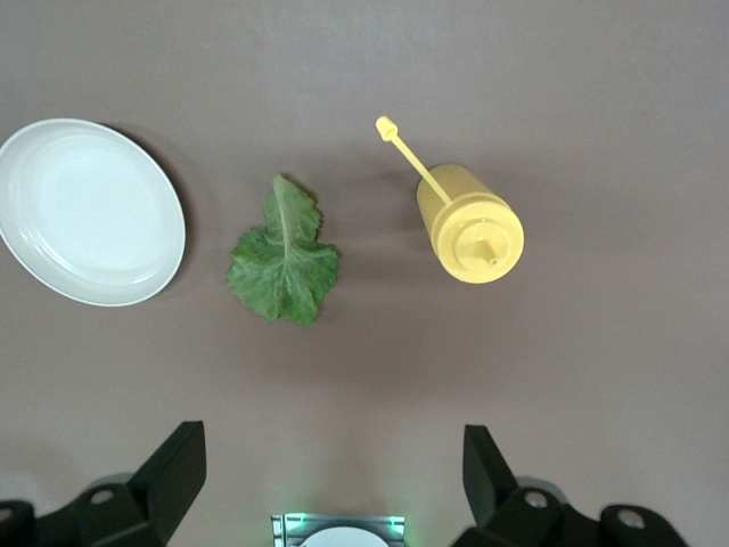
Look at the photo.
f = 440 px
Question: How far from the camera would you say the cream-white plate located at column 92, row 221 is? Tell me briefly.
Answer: Maybe 474 mm.

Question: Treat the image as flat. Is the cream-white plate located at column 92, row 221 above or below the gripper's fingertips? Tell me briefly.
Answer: The cream-white plate located at column 92, row 221 appears above the gripper's fingertips in the image.

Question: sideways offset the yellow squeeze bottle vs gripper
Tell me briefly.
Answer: About 85 mm to the right, I think.

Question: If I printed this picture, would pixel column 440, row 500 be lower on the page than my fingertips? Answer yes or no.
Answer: Yes.

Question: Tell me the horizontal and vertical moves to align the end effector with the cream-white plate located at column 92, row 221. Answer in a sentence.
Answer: Correction is 284 mm to the left and 81 mm up.

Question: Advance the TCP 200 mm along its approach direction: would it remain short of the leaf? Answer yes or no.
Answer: yes

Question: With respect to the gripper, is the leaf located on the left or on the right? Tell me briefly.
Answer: Hmm, left.

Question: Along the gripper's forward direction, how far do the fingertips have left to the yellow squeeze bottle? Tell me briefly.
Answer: Close to 145 mm.

